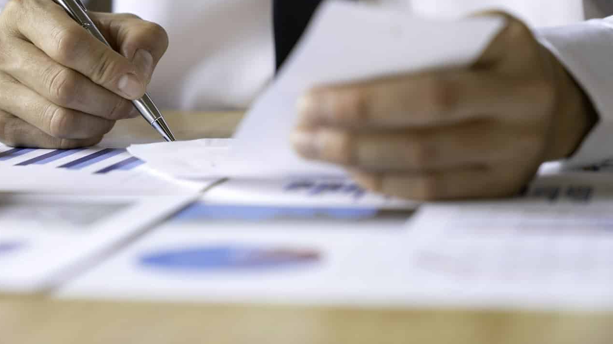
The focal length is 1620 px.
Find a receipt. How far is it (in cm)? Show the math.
Position in the image: (325, 62)
Edges: (163, 172), (495, 16)
Size in pixels = sqrt((495 - 163)**2 + (172 - 16)**2) = 367 px
Real size ~ 16.3 cm
Distance = focal length * real size / size in pixels = 1620 * 16.3 / 367 = 72.0 cm
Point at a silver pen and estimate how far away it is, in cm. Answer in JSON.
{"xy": [85, 22], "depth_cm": 98.5}
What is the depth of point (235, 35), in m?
1.252
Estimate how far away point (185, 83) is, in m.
1.268
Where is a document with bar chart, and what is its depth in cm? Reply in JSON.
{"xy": [36, 173], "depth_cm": 86.9}
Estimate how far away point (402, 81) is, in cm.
73.0
